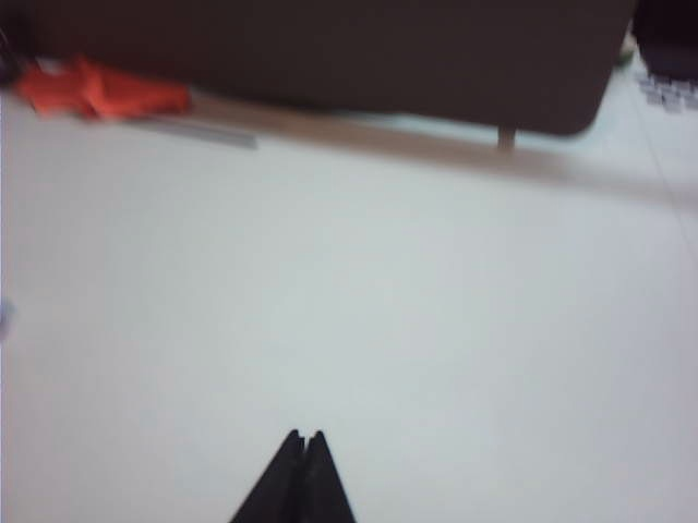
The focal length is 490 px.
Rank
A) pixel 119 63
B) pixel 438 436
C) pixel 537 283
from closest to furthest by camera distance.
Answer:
pixel 438 436 < pixel 537 283 < pixel 119 63

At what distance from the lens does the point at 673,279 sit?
1.516 ft

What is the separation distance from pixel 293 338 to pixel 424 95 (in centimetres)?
44.3

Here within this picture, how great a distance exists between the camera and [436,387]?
0.346 metres

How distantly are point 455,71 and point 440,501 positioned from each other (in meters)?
0.541

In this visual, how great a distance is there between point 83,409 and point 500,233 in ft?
1.296

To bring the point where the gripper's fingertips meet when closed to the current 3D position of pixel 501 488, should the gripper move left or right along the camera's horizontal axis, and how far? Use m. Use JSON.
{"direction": "right", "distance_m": 0.093}

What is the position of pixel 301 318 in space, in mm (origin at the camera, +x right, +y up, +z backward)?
(-43, -47, -395)

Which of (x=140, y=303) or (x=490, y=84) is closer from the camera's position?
(x=140, y=303)

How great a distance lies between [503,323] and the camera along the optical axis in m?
0.403

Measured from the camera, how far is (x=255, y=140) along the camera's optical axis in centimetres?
66.7

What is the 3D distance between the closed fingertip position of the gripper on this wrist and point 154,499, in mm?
225

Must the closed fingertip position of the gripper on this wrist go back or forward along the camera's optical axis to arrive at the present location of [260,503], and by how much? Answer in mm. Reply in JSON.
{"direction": "back", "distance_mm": 18}

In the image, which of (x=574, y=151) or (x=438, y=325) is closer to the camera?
(x=438, y=325)

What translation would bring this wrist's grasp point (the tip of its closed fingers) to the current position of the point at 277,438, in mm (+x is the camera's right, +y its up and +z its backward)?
(-39, -73, -211)

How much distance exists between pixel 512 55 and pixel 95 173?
51.9cm

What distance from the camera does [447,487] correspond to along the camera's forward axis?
0.943 feet

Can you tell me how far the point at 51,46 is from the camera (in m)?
0.830

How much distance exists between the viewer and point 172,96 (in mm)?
729

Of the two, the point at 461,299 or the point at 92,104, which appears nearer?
the point at 461,299

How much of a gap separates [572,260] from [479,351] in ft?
0.552

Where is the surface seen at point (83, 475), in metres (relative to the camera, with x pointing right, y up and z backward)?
(-0.154, -0.122, -0.281)

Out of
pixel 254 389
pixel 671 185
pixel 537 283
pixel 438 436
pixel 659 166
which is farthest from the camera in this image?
pixel 659 166

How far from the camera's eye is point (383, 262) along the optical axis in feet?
1.518

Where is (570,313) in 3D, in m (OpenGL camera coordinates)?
(0.180, -0.045, -0.416)

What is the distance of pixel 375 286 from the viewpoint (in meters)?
0.433

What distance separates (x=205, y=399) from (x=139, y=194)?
0.300 metres
